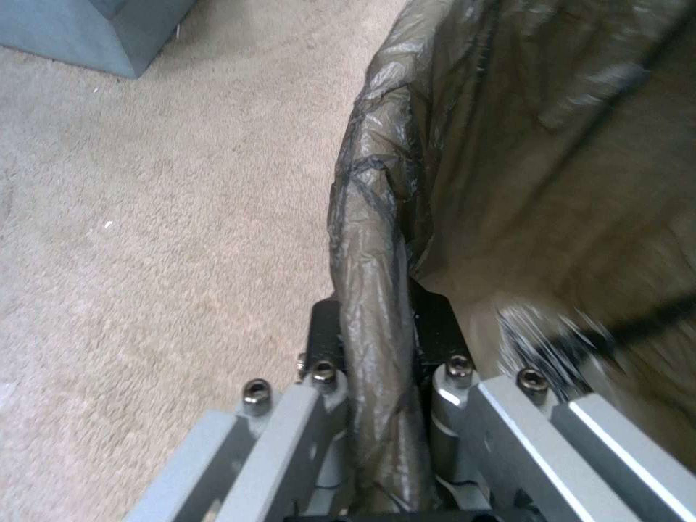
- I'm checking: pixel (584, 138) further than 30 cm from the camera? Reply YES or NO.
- NO.
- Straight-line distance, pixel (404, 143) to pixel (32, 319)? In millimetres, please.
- Best guess: 416 mm.
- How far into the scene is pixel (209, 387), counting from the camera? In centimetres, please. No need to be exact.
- Approximately 33 cm.
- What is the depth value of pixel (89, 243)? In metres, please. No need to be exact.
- Roughly 0.40 m.
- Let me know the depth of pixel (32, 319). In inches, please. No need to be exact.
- 14 in from the camera.
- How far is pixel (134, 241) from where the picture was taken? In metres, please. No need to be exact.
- It's 0.40 m away.
